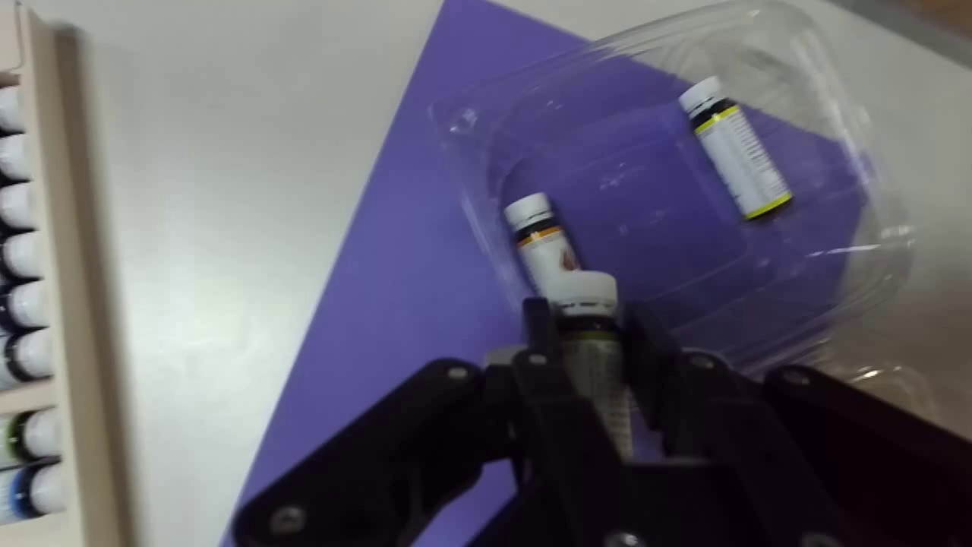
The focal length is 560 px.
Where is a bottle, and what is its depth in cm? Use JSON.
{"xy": [750, 175], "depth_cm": 28.0}
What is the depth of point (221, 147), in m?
0.289
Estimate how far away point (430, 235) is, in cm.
29.2
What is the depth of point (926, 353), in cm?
30.8
